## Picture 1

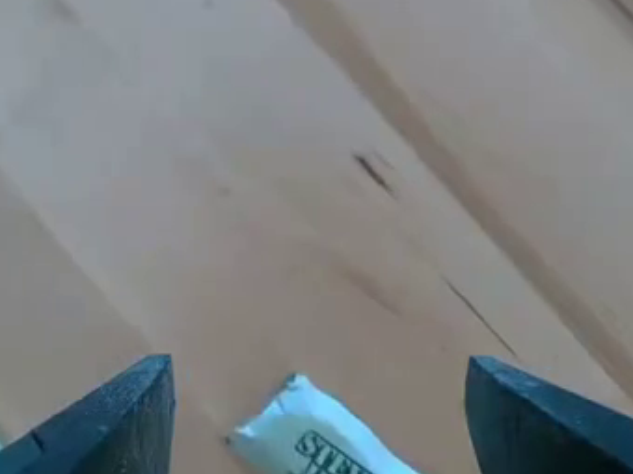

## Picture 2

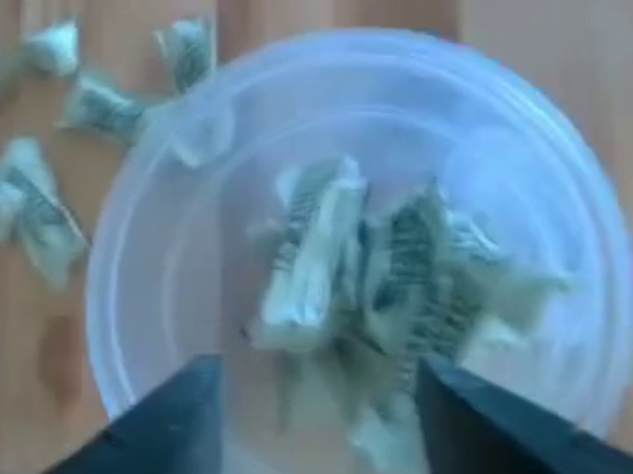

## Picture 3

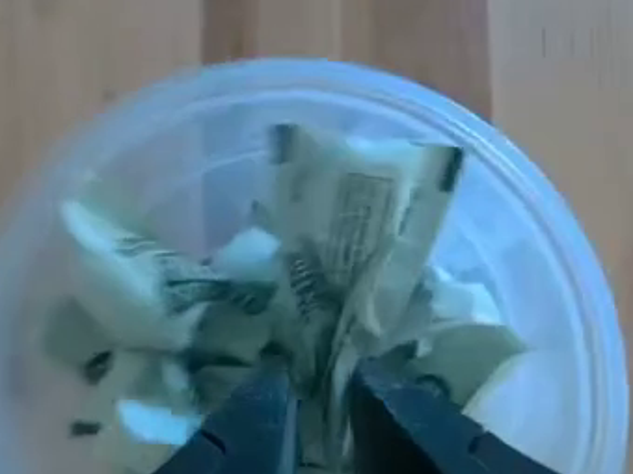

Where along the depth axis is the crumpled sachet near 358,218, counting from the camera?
The crumpled sachet near 358,218 sits about 10.2 centimeters away.
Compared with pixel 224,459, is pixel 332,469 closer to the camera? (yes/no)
no
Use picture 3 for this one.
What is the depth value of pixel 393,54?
I'd say 19.1 centimeters.
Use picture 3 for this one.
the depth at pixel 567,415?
I'd say 17.4 centimeters.
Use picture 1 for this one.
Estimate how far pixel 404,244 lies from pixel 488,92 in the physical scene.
About 4.6 centimeters, straight-line.
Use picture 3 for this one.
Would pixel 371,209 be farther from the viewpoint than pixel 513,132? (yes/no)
no
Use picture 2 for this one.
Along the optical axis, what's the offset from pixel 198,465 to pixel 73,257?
That's about 14.7 centimeters.
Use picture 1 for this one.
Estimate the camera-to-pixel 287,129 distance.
I'd estimate 16.4 centimeters.
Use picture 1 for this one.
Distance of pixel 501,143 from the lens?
Roughly 16.6 centimeters from the viewpoint.
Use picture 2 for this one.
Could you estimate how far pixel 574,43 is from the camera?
Depth: 21.3 centimeters.
